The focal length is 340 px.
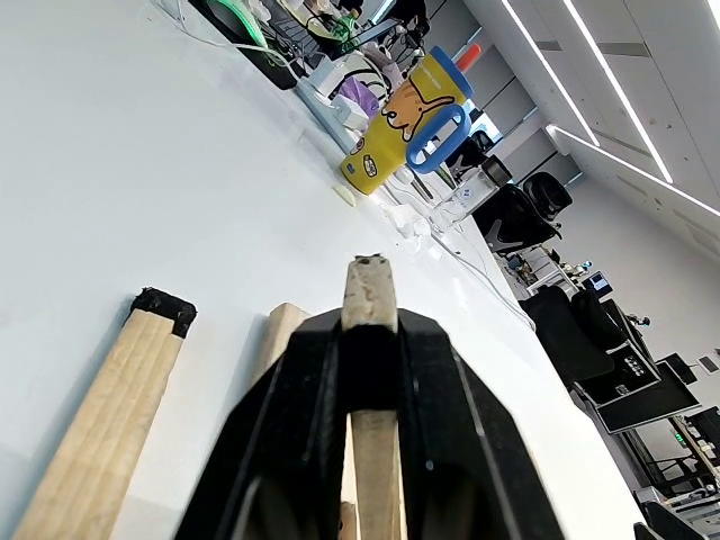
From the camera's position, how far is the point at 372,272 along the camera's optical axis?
9.4 cm

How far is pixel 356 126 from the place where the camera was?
0.602 meters

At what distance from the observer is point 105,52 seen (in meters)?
0.267

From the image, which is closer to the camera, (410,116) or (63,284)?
(63,284)

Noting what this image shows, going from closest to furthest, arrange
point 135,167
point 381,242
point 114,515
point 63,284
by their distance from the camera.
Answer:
1. point 114,515
2. point 63,284
3. point 135,167
4. point 381,242

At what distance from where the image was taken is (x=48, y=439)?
0.368 ft

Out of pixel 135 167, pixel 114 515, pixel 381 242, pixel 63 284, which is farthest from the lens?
pixel 381 242

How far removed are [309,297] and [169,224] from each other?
0.106 m

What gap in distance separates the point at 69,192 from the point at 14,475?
0.442 ft

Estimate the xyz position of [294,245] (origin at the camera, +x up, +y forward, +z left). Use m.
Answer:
(0.042, 0.297, 0.064)

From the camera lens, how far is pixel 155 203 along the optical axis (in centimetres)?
21.0

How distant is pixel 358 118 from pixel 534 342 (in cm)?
61.5

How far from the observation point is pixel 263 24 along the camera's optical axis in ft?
2.213

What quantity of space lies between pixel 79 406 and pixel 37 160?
5.19 inches

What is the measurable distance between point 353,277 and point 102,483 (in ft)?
0.357

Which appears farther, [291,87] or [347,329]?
[291,87]

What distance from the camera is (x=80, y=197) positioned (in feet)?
0.574

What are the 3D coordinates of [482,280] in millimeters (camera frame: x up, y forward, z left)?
(30, 783, -265)

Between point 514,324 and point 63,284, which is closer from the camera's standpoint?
point 63,284

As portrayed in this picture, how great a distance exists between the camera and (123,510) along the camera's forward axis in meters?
0.116

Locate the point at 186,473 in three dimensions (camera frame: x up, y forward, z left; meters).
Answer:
(-0.071, 0.136, 0.072)

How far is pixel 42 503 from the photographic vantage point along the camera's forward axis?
97 mm

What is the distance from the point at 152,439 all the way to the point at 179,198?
158 mm
